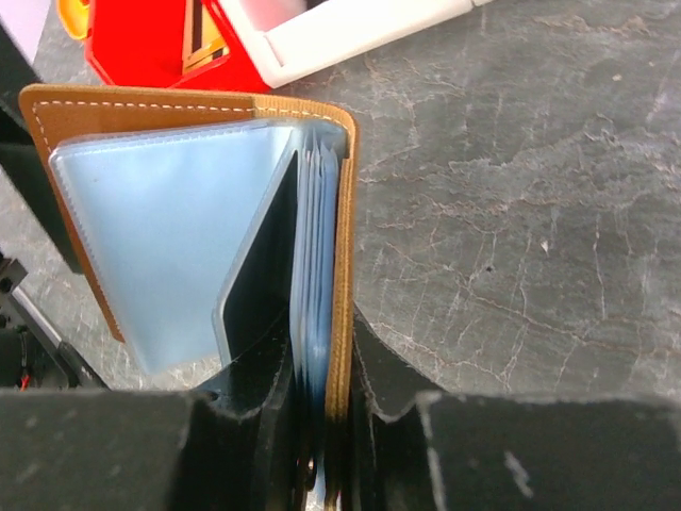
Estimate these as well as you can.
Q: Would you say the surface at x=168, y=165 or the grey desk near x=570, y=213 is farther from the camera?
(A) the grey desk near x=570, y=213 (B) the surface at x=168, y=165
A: A
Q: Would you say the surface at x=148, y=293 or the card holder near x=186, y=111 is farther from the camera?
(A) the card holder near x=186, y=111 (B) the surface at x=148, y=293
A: B
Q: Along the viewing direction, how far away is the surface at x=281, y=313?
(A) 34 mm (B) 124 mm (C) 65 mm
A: B
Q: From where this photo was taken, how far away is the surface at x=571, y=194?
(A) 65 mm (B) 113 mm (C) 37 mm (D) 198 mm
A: D
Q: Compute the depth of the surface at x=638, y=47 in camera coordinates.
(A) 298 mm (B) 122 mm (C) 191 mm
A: C
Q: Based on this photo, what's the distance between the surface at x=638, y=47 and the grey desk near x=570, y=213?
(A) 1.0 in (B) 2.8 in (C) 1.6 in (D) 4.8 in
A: B
